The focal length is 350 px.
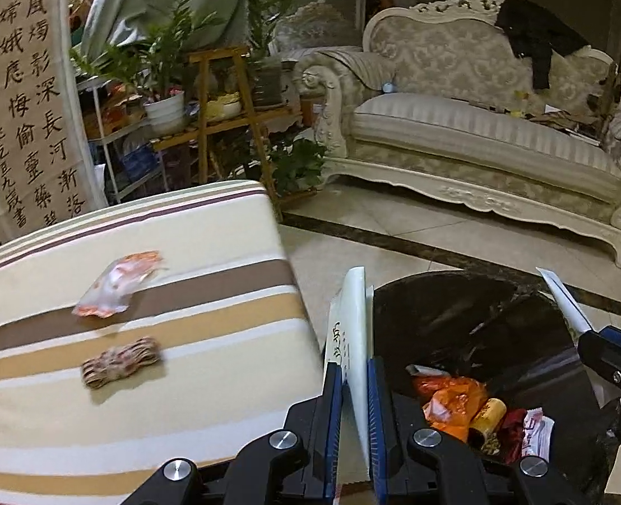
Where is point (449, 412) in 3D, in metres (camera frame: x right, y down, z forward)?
(0.105, 0.121, 0.227)

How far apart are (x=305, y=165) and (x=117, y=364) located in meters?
1.343

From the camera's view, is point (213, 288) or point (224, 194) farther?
point (224, 194)

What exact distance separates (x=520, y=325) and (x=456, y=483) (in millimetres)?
324

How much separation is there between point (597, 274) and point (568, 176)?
0.461m

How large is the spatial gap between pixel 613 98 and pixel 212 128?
193.3 centimetres

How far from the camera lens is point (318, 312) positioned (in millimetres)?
1061

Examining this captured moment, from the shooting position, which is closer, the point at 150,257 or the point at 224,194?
the point at 150,257

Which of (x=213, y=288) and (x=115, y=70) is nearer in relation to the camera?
(x=213, y=288)

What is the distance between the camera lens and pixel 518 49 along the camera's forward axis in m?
1.404

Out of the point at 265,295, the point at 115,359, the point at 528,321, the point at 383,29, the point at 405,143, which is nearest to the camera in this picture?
the point at 115,359

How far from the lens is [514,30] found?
136.9 cm

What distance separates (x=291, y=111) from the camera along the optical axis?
1304 millimetres

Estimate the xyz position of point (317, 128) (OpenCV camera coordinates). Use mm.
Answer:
(23, -604, 1604)

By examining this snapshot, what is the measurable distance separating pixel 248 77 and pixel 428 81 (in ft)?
3.659

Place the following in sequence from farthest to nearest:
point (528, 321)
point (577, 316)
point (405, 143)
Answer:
point (405, 143) > point (528, 321) > point (577, 316)

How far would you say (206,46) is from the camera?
1.314m

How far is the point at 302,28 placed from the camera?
2748mm

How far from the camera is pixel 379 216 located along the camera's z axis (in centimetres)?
151.1

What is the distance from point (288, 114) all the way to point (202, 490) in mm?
1381

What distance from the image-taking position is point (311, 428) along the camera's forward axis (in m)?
0.081

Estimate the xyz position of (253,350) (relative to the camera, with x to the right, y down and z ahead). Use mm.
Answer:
(-33, 54, 185)

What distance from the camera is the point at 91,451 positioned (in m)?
0.132
